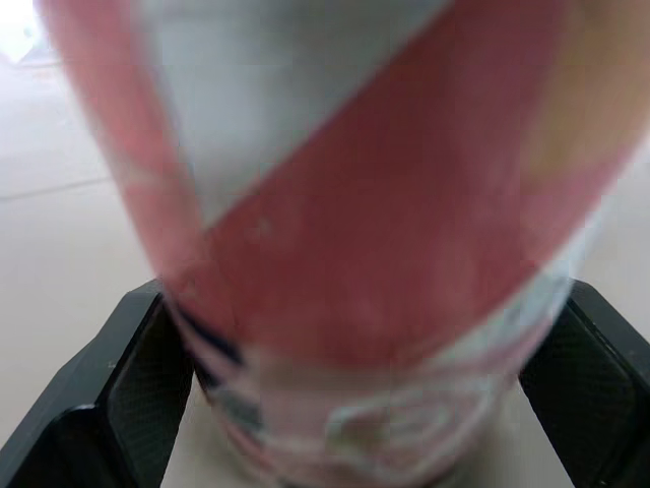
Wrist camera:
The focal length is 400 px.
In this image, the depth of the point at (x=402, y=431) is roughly 62mm.
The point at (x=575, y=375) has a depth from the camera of 67mm.
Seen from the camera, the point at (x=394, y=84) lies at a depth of 74mm.
